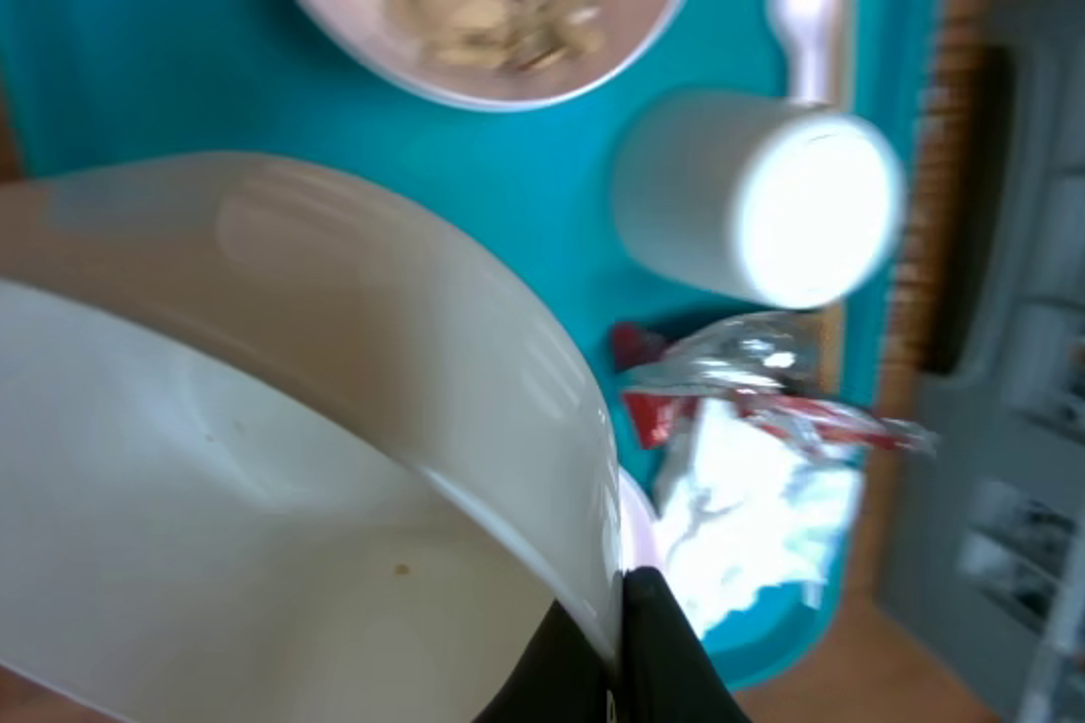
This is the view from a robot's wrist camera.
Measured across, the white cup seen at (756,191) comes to 6 cm.
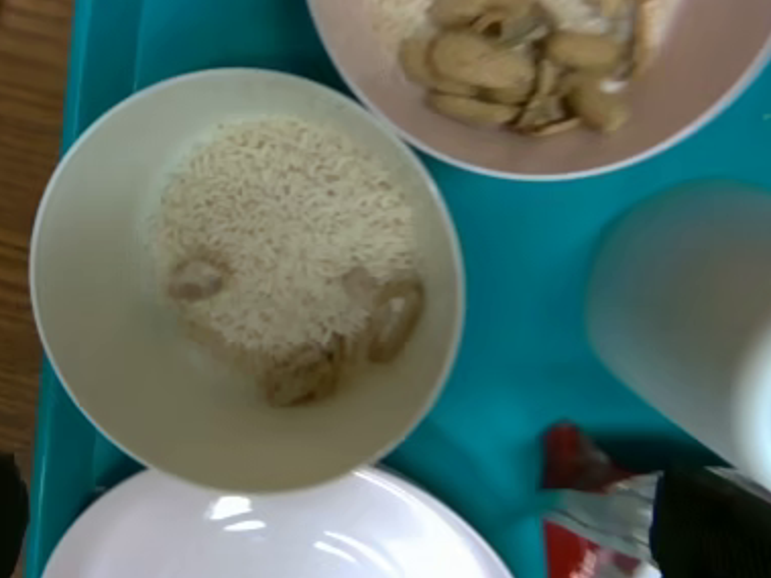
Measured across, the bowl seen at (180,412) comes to 12 cm.
